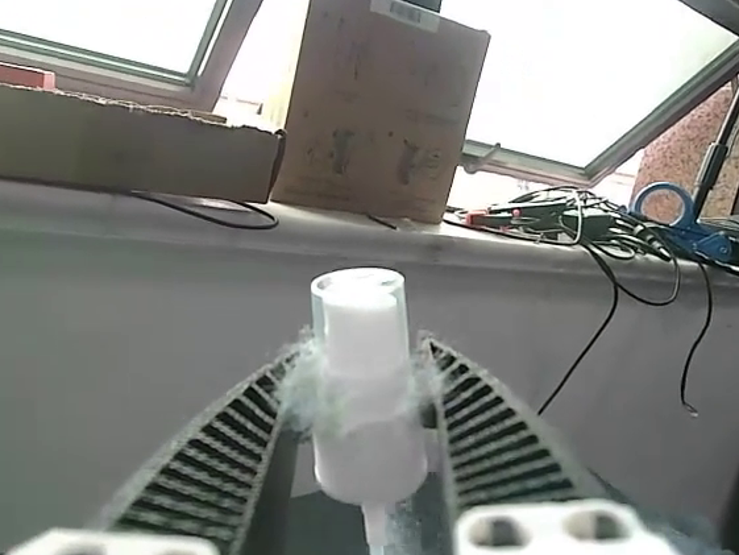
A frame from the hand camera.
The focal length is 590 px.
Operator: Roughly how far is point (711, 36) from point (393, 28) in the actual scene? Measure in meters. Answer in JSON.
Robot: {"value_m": 0.954}
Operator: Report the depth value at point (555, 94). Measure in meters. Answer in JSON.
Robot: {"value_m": 1.253}
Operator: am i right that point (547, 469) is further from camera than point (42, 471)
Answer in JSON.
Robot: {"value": false}
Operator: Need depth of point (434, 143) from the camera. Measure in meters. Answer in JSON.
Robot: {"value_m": 0.571}
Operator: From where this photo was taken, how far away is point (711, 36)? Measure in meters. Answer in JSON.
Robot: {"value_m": 1.172}
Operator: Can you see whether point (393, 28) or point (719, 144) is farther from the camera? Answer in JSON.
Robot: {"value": "point (719, 144)"}
